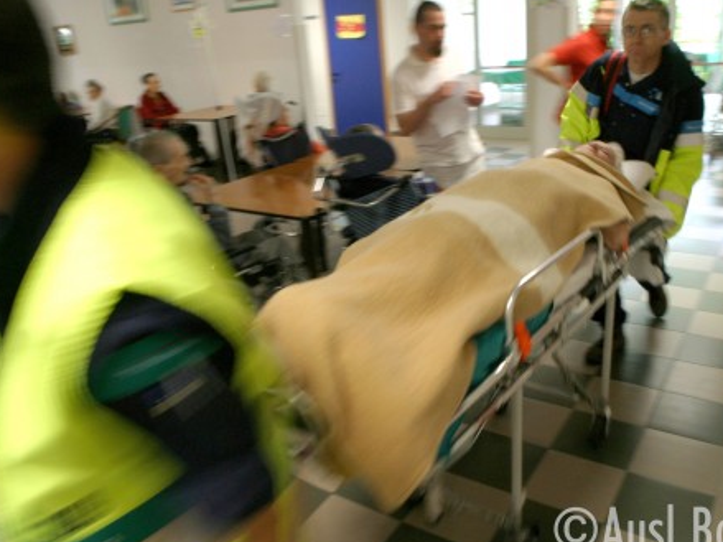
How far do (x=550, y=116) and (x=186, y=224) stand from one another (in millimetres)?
5235

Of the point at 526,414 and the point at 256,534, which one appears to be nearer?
the point at 256,534

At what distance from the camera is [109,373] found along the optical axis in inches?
24.8

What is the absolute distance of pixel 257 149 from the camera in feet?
14.1

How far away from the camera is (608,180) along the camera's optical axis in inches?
74.4

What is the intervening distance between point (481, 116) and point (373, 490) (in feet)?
24.2

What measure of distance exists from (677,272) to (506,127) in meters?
4.46

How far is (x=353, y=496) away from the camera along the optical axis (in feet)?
7.01

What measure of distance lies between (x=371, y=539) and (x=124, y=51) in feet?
24.4

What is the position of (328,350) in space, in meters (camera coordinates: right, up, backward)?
(-0.06, -0.14, -1.10)

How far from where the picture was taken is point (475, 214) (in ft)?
4.87

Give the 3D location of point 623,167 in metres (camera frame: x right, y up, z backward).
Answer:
(0.97, 0.39, -2.20)

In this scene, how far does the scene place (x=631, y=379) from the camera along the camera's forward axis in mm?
2590

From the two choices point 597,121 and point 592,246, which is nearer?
point 592,246

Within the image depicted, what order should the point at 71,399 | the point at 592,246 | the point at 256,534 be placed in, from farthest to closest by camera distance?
the point at 592,246 > the point at 256,534 > the point at 71,399

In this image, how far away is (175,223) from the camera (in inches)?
28.8

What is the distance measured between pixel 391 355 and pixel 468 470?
49.5 inches

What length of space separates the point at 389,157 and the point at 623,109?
3.97ft

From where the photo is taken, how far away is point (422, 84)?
2.94 m

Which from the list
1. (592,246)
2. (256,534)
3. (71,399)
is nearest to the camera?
(71,399)

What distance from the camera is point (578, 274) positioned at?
1.66 m

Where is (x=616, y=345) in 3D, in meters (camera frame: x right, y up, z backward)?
(1.20, -0.35, -2.79)

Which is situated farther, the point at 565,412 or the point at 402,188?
the point at 402,188
